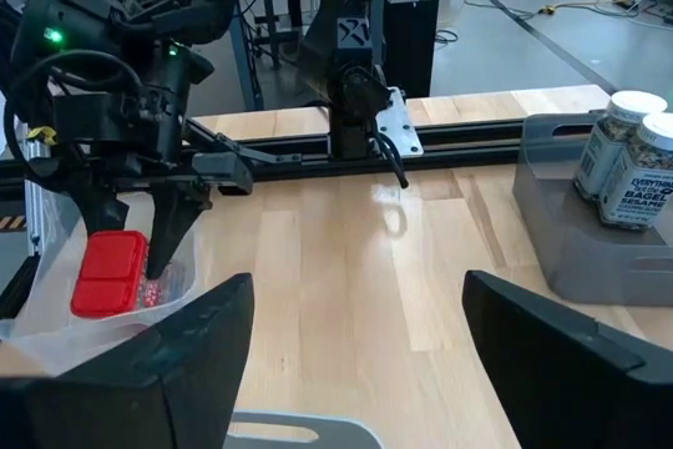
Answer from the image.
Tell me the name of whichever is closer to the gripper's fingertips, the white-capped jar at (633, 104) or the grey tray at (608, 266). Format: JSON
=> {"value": "grey tray"}
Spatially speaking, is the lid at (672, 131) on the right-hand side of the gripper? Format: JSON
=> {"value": true}
